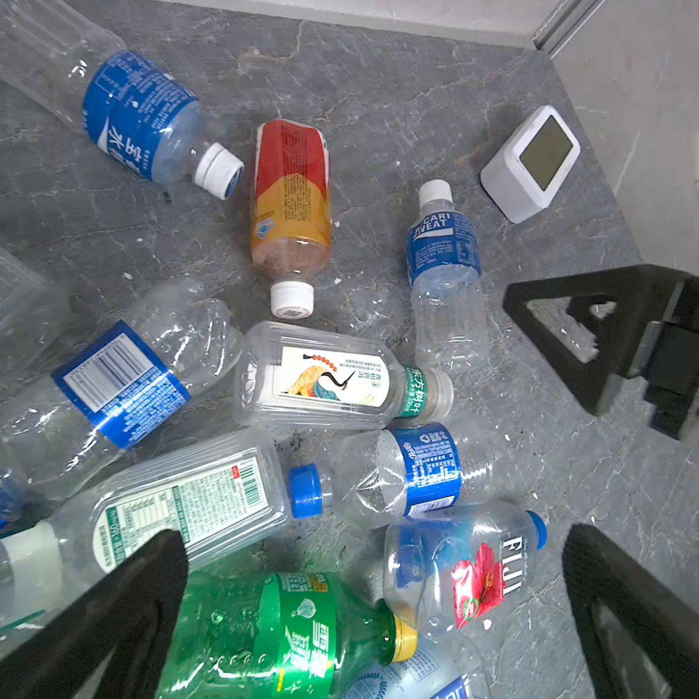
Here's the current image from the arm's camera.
As the picture shows it, must the Fiji bottle near (459, 568) be moved right or left so that it lines up with the unmoving gripper?
a) right
b) left
Answer:
b
The Fiji bottle near (459, 568) stays put; if you carried the green bottle near (279, 629) there, would you move it right or left across the image?
a) left
b) right
Answer:
b
